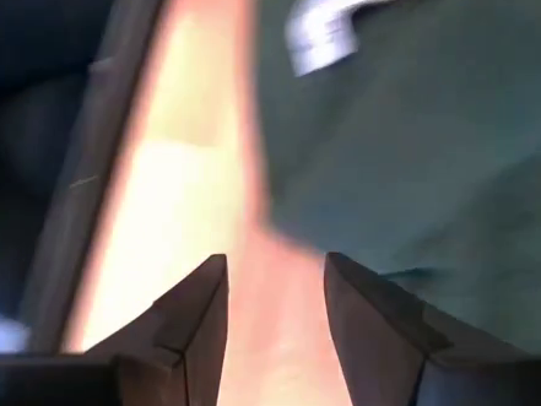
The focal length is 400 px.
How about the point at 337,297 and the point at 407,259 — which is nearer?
the point at 337,297

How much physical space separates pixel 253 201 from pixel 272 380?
78 millimetres

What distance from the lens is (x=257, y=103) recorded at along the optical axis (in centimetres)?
19.2

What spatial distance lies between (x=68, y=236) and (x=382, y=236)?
6.02 inches

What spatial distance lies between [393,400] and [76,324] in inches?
6.69

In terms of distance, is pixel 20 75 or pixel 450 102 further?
pixel 20 75

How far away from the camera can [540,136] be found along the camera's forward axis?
153 millimetres

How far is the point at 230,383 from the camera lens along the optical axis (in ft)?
0.56

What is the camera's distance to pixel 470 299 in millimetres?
146

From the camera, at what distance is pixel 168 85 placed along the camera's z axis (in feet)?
0.67

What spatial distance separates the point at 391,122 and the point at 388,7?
55mm

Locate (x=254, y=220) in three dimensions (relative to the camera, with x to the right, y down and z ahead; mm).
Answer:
(-8, 8, 180)

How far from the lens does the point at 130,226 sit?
0.19 metres

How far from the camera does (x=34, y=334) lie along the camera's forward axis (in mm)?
194

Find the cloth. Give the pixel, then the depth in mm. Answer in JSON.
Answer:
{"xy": [461, 172], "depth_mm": 157}

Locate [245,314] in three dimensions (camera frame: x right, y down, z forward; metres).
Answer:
(-0.011, 0.049, 0.173)

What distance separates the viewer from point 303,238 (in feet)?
0.56

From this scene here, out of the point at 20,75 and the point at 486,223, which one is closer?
the point at 486,223
